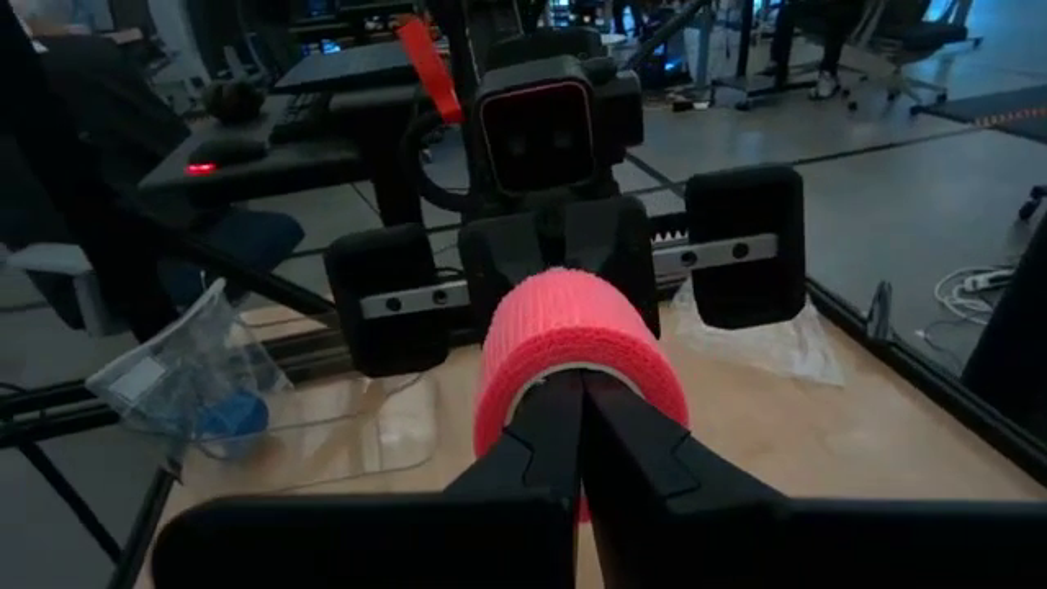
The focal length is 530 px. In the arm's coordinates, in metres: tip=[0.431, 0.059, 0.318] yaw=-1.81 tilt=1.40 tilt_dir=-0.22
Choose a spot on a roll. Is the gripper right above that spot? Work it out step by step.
Roll: at (576, 360)
Where the gripper would land: (579, 388)
Offset right in the picture ≈ 0.000 m
Offset up in the picture ≈ 0.002 m
Picture right, in the arm's axes = (cos(yaw), sin(yaw)) = (cos(-1.81), sin(-1.81)) = (-0.237, -0.972)
Picture up, in the arm's axes = (-sin(yaw), cos(yaw)) = (0.972, -0.237)
Move = offset right * picture right + offset up * picture up = 0.000 * (-0.237, -0.972) + 0.002 * (0.972, -0.237) = (0.002, 0.000) m
New position = tip + move = (0.431, 0.059) + (0.002, 0.000) = (0.433, 0.059) m
Length of the move = sqrt(0.002^2 + 0.000^2) = 0.002 m
Lined up (within 0.02 m)? 0.002 < 0.02, so yes
